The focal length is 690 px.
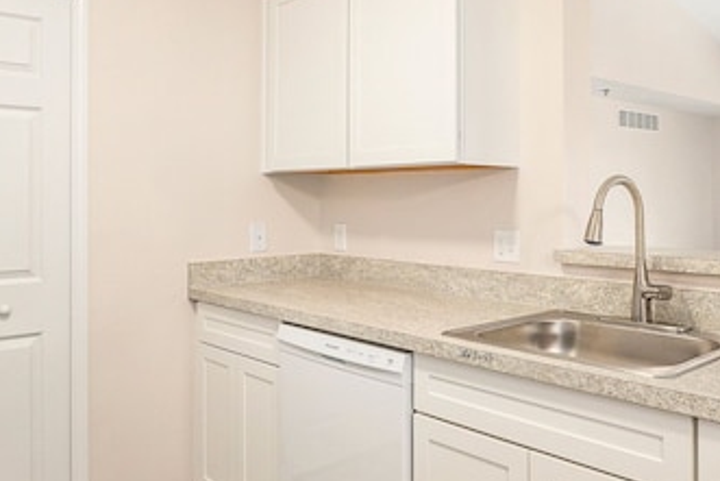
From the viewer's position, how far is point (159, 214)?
2769 mm

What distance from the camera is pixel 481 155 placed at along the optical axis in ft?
7.44

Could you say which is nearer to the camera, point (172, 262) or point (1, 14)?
point (1, 14)

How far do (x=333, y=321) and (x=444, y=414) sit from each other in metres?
0.47

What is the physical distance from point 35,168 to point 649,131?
14.7 feet

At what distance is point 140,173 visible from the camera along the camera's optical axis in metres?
2.70

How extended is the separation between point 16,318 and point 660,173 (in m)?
4.74

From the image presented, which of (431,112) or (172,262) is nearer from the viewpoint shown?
(431,112)

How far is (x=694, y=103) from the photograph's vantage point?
525 centimetres

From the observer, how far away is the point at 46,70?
8.14 ft

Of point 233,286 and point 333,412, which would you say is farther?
point 233,286

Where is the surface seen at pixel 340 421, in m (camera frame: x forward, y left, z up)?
(2.11, 0.05, -0.53)

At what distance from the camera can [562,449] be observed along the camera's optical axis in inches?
61.3

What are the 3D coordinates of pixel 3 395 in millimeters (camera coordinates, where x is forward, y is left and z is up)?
(2471, 1211, -520)

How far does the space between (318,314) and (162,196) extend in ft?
3.15

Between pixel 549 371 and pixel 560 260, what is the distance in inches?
32.1

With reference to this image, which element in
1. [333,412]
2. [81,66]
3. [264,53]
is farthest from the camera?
[264,53]

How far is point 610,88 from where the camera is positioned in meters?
4.50

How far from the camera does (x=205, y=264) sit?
9.46 ft

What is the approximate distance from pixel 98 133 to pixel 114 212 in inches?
11.7

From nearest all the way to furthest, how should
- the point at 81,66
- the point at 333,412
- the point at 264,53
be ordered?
the point at 333,412
the point at 81,66
the point at 264,53

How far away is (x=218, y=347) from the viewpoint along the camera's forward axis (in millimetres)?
2713

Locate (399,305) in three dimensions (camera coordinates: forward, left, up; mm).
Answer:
(2383, -139, -220)
